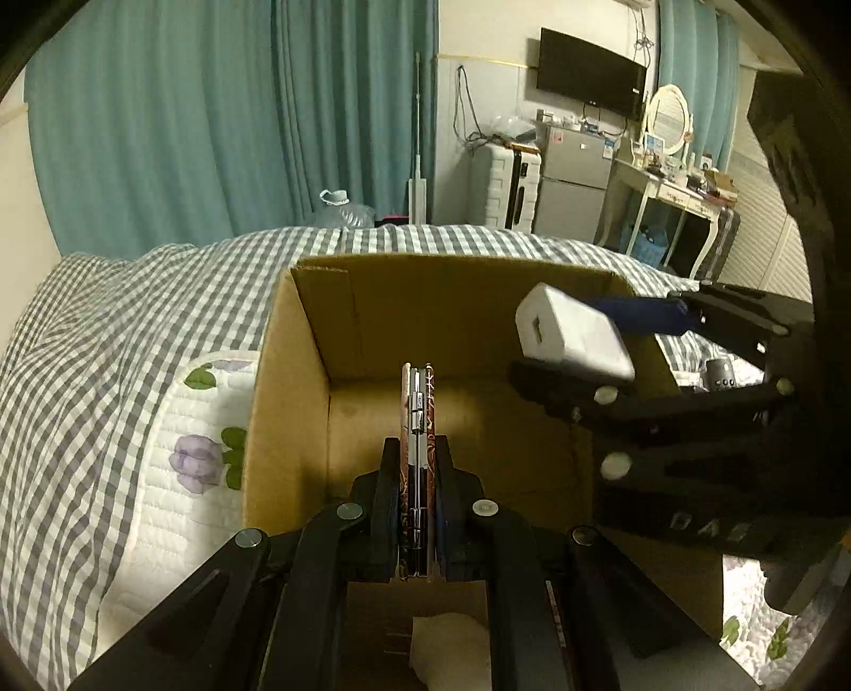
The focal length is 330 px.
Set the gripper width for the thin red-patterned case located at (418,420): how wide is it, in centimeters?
1.0 centimeters.
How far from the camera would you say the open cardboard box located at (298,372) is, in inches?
6.1 inches.
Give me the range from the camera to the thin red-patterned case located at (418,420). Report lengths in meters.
0.099 meters.
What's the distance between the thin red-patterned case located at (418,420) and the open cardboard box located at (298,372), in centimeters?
8.2 centimeters.
